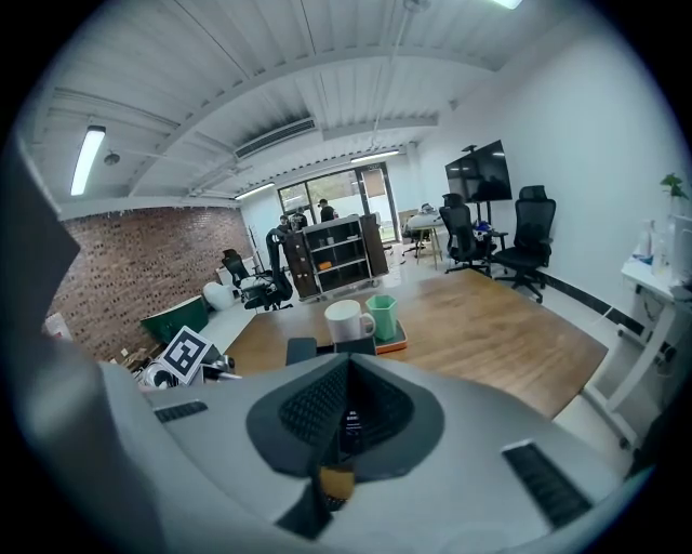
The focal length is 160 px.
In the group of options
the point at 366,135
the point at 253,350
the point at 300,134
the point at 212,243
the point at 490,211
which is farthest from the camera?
the point at 212,243

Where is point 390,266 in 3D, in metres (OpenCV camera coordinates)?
(0.759, -0.175, 2.836)

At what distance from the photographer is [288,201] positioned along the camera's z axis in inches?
166.57

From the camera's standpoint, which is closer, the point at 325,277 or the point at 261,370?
the point at 261,370

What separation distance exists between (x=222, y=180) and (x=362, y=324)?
3803mm

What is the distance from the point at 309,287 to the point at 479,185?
2.46 meters

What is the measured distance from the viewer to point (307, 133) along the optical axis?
1.83 m

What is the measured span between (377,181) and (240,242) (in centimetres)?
414.0

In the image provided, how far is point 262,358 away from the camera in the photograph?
1.248 feet

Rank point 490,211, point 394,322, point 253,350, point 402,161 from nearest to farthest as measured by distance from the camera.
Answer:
1. point 394,322
2. point 253,350
3. point 490,211
4. point 402,161

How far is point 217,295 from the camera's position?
8.723 ft

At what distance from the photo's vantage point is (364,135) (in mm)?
2703

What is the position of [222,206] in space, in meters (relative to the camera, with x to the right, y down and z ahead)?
(-3.261, -1.826, 3.419)

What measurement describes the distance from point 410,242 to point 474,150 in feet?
8.68

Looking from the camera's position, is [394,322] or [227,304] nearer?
[394,322]

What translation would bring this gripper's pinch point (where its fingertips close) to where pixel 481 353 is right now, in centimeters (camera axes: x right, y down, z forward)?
(25.6, 9.0, 13.1)

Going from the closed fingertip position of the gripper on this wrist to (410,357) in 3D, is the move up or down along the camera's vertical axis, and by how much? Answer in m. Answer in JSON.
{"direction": "down", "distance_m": 0.104}

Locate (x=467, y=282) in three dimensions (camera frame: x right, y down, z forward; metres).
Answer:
(0.406, 0.022, 0.483)

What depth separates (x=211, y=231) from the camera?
10.140 ft

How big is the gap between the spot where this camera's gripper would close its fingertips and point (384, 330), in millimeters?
237

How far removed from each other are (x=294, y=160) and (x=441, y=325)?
13.950 feet

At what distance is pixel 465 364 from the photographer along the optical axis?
0.23 meters

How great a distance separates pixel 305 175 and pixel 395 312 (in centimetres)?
472.1

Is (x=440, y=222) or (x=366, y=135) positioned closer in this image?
(x=440, y=222)

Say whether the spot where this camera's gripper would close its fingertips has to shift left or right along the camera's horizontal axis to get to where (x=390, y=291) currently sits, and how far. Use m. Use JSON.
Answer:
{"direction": "right", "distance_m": 0.158}

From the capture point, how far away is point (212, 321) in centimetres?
233.4

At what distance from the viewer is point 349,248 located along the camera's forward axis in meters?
2.38
